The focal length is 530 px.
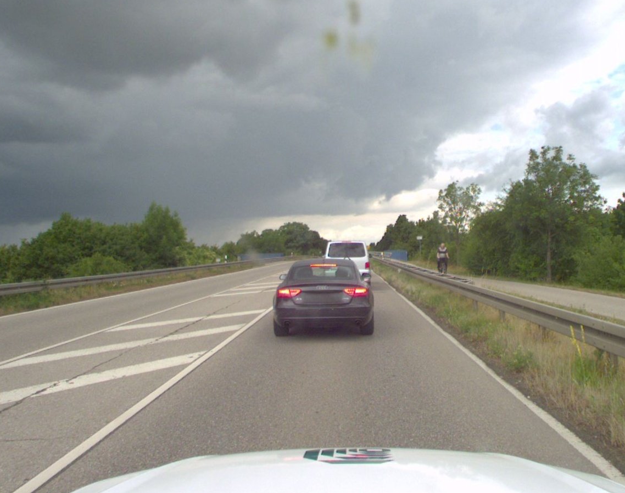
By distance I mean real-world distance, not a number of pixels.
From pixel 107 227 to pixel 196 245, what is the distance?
11.2 metres

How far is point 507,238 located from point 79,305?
806 inches

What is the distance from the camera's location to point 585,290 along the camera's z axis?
1776 cm

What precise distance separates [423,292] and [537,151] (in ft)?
34.5

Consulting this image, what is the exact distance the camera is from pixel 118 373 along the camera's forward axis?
6911 millimetres

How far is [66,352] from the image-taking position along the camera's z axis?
28.0ft

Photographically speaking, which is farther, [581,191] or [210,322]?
[581,191]

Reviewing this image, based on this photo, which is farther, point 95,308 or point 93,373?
point 95,308

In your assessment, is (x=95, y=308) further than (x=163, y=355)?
Yes

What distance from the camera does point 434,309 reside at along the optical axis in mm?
12690

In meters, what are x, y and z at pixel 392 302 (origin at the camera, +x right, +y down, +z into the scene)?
(2.41, 1.63, 15.48)

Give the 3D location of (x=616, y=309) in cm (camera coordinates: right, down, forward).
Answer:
(739, 151, 1250)

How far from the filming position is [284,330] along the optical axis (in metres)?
9.43

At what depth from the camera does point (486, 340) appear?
7.85 metres

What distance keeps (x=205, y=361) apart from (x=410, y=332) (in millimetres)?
4028

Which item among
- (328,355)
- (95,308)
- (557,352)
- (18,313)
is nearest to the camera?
(557,352)

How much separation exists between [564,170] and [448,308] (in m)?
14.7

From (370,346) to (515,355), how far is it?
2.49m

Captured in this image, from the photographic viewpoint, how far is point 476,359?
720cm

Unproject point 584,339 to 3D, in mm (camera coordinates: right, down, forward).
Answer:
(3021, 1017, 5739)

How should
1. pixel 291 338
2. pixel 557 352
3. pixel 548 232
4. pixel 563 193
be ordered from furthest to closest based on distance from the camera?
pixel 548 232
pixel 563 193
pixel 291 338
pixel 557 352

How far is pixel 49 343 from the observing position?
373 inches

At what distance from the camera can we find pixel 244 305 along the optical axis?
1547cm
